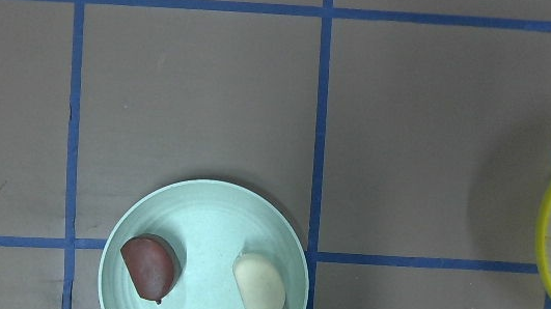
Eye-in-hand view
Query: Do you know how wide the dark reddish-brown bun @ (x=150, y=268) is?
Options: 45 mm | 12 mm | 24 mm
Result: 45 mm
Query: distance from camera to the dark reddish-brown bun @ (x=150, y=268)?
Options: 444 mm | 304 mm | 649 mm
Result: 444 mm
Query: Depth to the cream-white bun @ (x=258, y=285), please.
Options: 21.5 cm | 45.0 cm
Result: 45.0 cm
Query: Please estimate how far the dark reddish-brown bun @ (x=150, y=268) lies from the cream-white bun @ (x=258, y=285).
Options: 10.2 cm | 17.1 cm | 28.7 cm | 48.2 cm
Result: 10.2 cm
